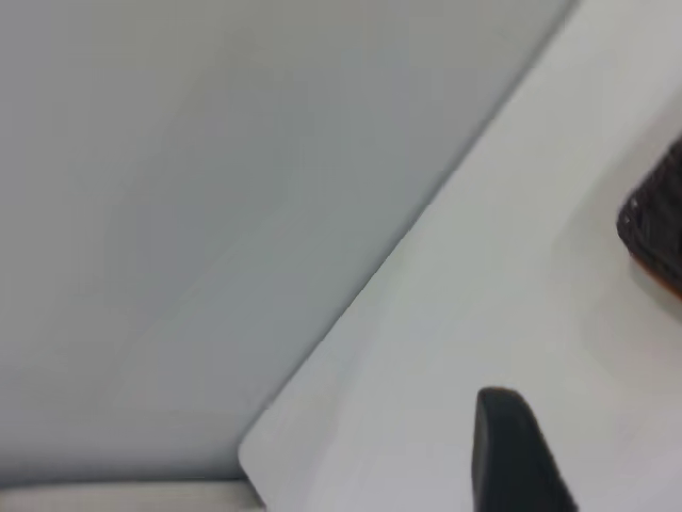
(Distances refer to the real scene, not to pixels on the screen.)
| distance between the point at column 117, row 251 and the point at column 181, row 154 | 12 cm. |
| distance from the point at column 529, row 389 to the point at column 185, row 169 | 43 cm. |
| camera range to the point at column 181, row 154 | 59 cm. |
